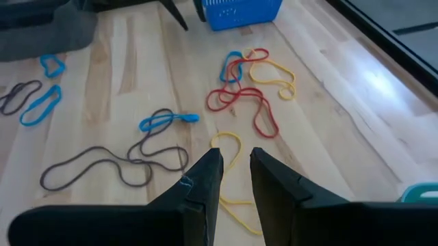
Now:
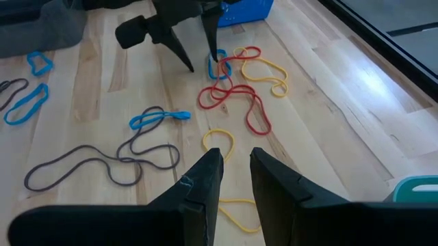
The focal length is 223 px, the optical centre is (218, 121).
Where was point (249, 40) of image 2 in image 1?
[257, 42]
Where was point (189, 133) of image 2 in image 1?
[197, 135]
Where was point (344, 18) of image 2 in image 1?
[353, 19]
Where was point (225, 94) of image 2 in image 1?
[233, 97]
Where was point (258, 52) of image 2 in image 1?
[266, 54]
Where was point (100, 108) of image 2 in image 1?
[110, 110]
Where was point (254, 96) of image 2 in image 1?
[262, 99]
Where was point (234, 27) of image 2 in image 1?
[242, 29]
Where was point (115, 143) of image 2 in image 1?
[125, 145]
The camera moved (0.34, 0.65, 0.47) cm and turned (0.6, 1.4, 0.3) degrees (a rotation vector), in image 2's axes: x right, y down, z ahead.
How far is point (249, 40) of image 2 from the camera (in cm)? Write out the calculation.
Same point in image 1: (257, 42)
Lens distortion: small
With the camera's turn undone = (257, 42) rotated by (-0.6, -1.4, -0.3) degrees = (251, 45)
Disparity in y = 45 - 40 = 5 px, too small to triangulate
Estimated depth ≈ 39.8 cm
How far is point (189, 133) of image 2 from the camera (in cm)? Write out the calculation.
Same point in image 1: (197, 135)
Lens distortion: small
With the camera's turn undone = (197, 135) rotated by (-0.6, -1.4, -0.3) degrees = (192, 138)
Disparity in y = 138 - 133 = 5 px, too small to triangulate
Estimated depth ≈ 28.8 cm
